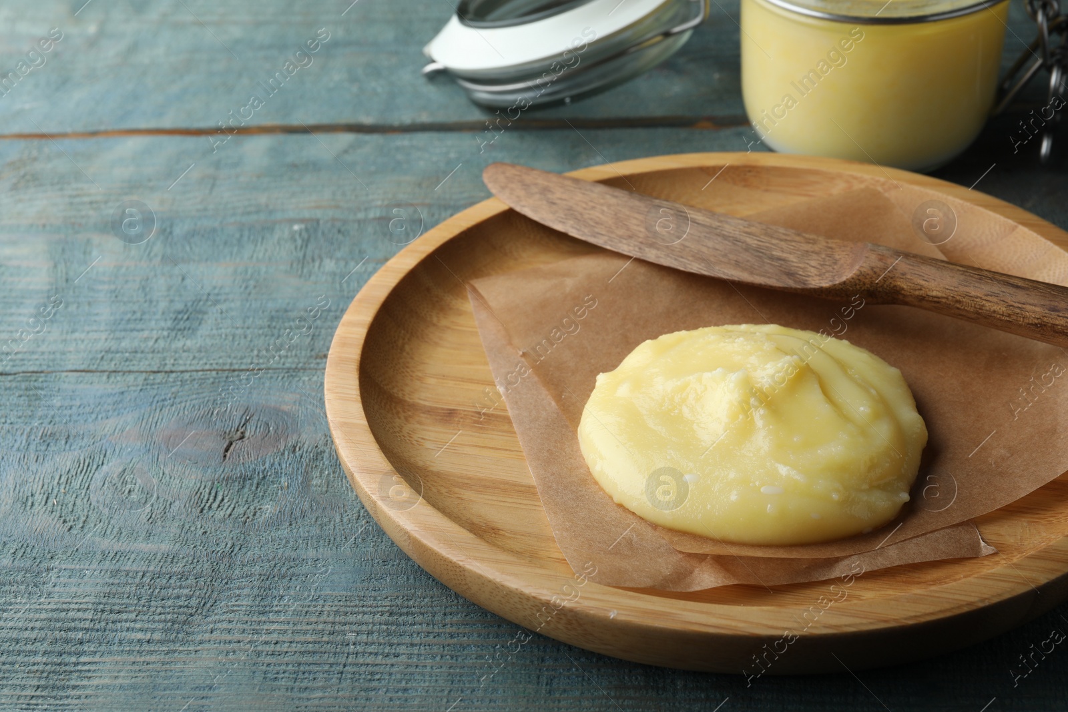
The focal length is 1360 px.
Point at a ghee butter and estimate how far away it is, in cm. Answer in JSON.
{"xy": [754, 434], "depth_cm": 33.4}
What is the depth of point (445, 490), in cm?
34.9
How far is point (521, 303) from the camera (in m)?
0.399
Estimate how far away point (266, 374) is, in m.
0.416
